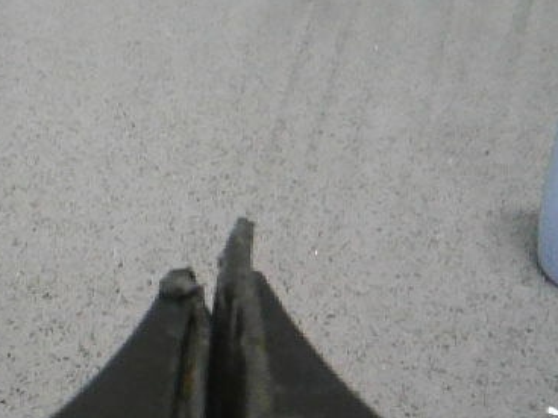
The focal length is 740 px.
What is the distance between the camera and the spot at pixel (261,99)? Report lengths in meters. 0.564 meters
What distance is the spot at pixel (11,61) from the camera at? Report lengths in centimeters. 56.8 centimeters
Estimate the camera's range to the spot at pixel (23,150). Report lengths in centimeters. 46.1 centimeters
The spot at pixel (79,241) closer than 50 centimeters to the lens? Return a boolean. true
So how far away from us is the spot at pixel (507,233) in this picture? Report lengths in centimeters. 44.7 centimeters
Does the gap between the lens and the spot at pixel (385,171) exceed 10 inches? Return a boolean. true
